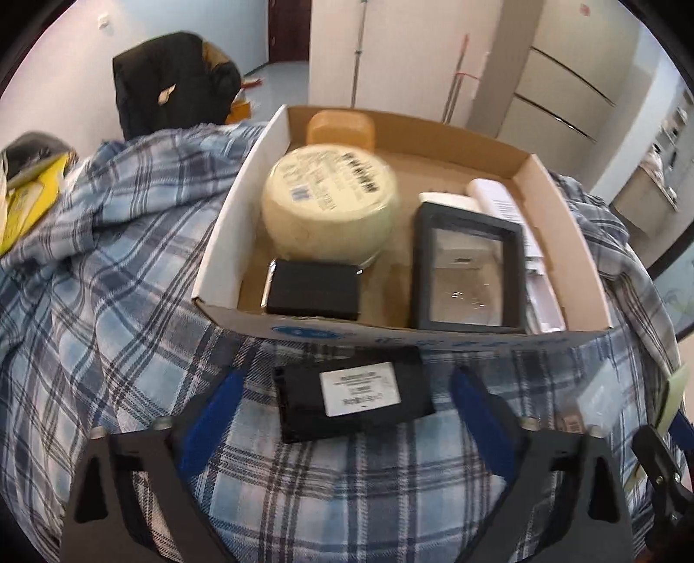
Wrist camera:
closer one? pixel column 307, row 185 / pixel column 399, row 277 Answer: pixel column 307, row 185
Compared with pixel column 378, row 346, is pixel column 129, row 195 closer to the camera? Answer: no
Estimate the true distance between pixel column 129, row 195 and pixel column 399, row 277. Answer in centimetres. Roughly is fine. Answer: 22
Please report the distance between the lens and pixel column 443, row 425. Answer in centimetres. Roughly is fine. Answer: 12
At what distance from the camera does pixel column 289, row 213 appear? Answer in centimetres. Roughly is fine. Answer: 11
the depth at pixel column 453, row 450? Answer in centimetres. Roughly is fine. Answer: 11
How far do you reckon pixel column 378, row 346 is from pixel column 453, row 450? Answer in centimetres. Roughly is fine. Answer: 7
